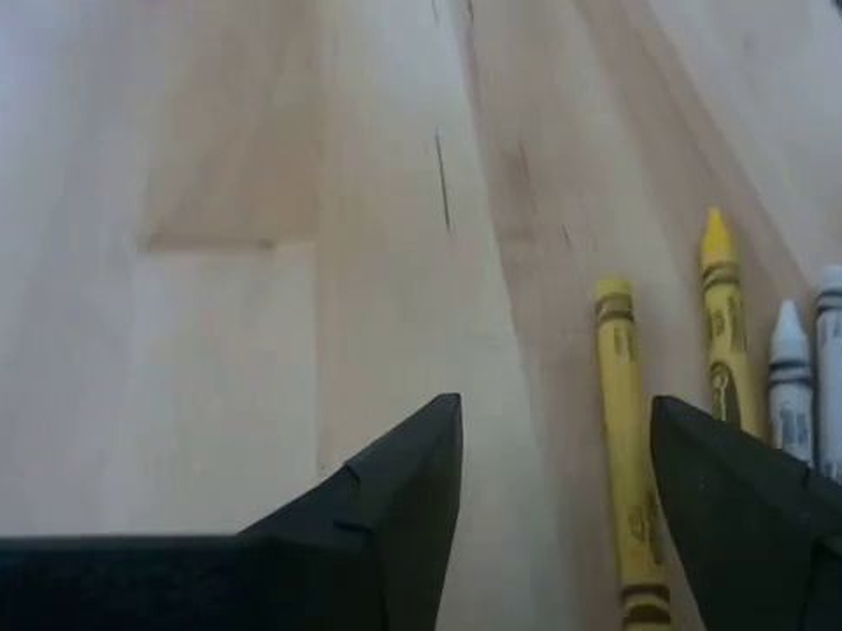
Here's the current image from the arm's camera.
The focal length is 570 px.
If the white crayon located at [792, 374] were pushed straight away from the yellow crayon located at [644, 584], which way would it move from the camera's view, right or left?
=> Right
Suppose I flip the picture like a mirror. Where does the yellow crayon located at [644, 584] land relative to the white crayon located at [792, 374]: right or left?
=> Right
